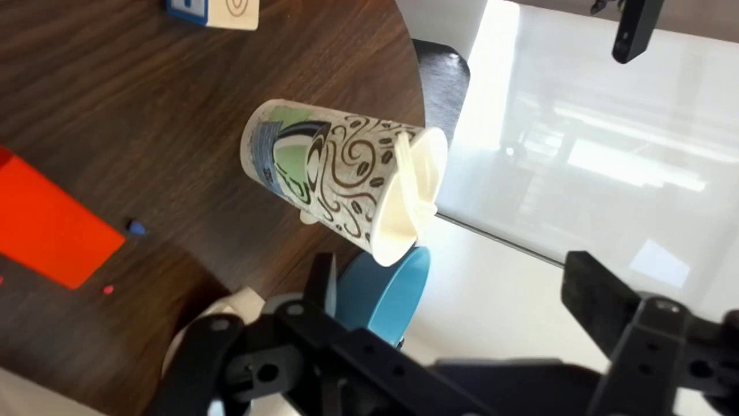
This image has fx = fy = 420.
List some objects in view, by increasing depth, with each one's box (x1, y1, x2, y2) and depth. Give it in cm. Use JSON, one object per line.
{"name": "red block", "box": [0, 147, 125, 288], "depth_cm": 15.4}
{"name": "small blue object", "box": [127, 221, 146, 236], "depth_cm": 23.2}
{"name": "patterned paper cup", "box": [240, 99, 447, 266], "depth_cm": 23.3}
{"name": "small blue object", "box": [335, 247, 431, 346], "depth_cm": 60.3}
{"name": "black chair", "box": [413, 39, 470, 144], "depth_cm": 155.2}

